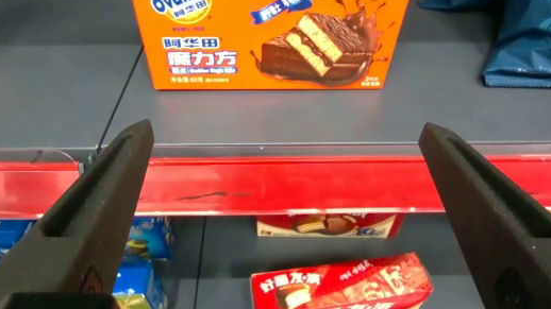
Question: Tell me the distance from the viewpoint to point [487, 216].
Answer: 9.2 cm.

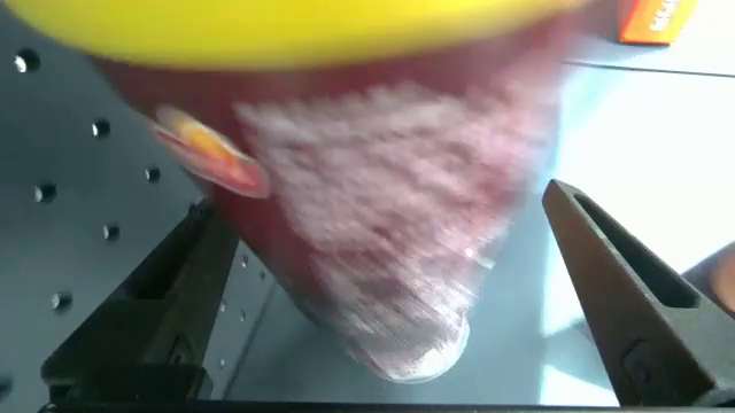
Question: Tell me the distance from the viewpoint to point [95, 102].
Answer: 11.0 cm.

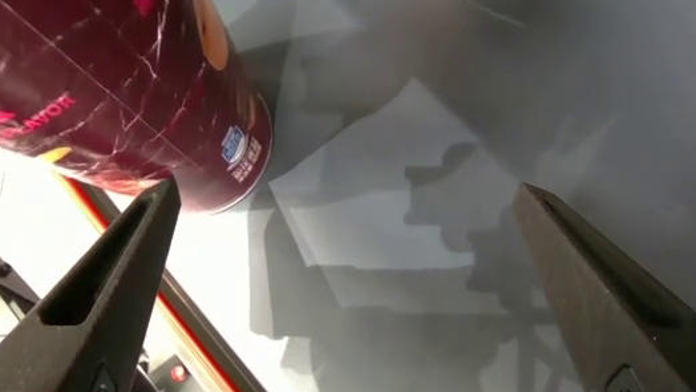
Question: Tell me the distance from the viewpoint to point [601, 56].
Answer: 20.1 cm.

